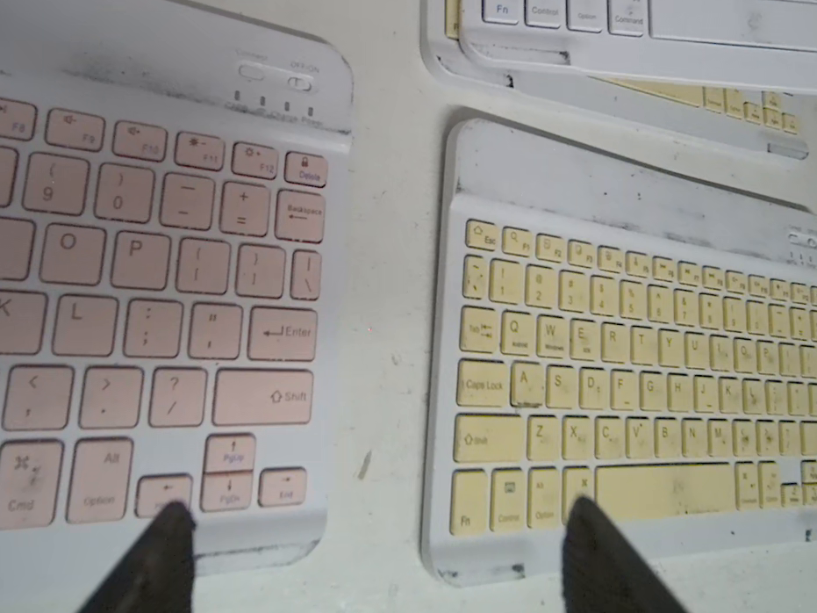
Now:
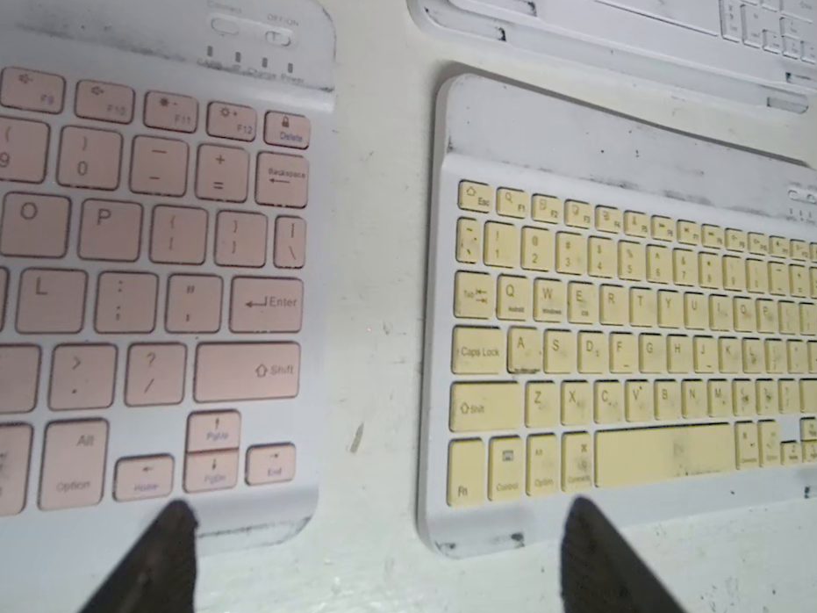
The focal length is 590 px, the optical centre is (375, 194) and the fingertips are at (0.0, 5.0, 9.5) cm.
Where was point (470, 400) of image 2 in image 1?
[474, 431]
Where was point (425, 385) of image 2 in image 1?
[430, 416]
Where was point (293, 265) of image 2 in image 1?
[308, 297]
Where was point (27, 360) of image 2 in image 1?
[61, 380]
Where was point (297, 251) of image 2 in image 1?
[312, 284]
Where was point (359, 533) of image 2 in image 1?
[365, 558]
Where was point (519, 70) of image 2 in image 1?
[526, 115]
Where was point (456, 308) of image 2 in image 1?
[462, 342]
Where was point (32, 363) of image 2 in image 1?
[66, 383]
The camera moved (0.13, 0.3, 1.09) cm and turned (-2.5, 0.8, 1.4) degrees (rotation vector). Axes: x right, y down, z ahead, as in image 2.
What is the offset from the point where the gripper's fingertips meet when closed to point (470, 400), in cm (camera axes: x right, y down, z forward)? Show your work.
Same point in image 1: (474, 431)
Lens distortion: small
Without the rotation = (474, 431) rotated by (2.5, -0.8, -1.4) degrees = (469, 399)
Parallax in x = 469 − 470 = -1 px, too small to triangulate
Depth ≈ 19.5 cm
Right of the camera ≈ 3.2 cm
Down from the camera ≈ 6.4 cm
From the fingertips = (right, down, depth) − fingertips = (3.2, 6.4, 19.5) − (0.0, 5.0, 9.5) = (3.2, 1.4, 10.0) cm
Between the fingers? no
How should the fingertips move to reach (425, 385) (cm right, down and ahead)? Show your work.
Same point in image 1: (430, 416)
Lens distortion: small
Without the rotation = (430, 416) rotated by (2.5, -0.8, -1.4) degrees = (426, 386)
Parallax in x = 426 − 425 = 1 px, too small to triangulate
Depth ≈ 19.1 cm
Right of the camera ≈ 1.6 cm
Down from the camera ≈ 5.8 cm
From the fingertips = (right, down, depth) − fingertips = (1.6, 5.8, 19.1) − (0.0, 5.0, 9.5) = (1.6, 0.8, 9.6) cm
Between the fingers? no
